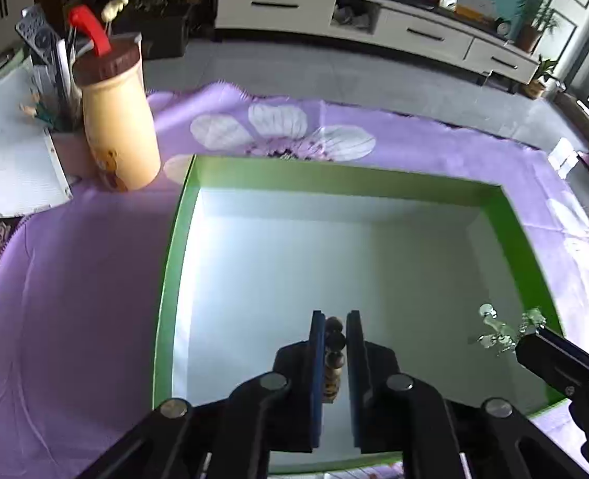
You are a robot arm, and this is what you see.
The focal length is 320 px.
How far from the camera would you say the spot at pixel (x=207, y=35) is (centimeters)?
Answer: about 147.9 centimetres
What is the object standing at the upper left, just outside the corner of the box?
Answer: It is a yellowish cylindrical container with a brown top and something red sticking up from it.
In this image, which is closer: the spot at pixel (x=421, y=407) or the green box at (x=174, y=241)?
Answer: the spot at pixel (x=421, y=407)
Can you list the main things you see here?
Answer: There is a shallow green-edged box with a pale inside, a black gripper, a small beaded item, a clear shiny item, a yellowish container with a brown top, and a flowered tablecloth.
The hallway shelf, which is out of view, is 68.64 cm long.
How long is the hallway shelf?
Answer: The hallway shelf is 68.64 cm long.
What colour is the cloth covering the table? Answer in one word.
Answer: Purple
